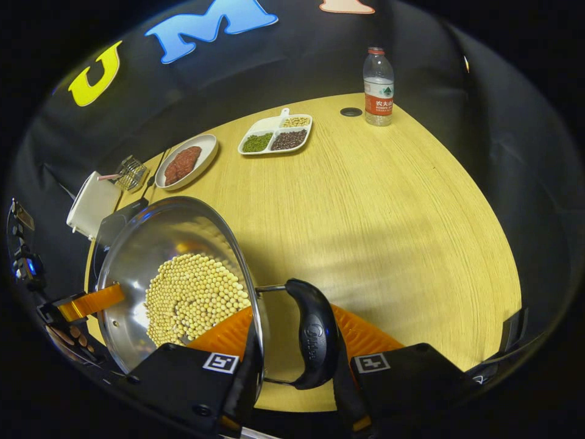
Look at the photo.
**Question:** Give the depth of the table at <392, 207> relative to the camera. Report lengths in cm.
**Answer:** 25.2 centimeters

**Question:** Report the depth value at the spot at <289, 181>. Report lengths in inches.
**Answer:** 12.9 inches

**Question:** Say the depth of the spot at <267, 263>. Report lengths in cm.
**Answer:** 25.8 centimeters

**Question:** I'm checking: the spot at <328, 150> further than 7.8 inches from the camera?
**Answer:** yes

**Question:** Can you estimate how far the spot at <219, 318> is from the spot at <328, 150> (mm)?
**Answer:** 349 millimeters

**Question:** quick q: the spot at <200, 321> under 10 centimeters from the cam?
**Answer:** no

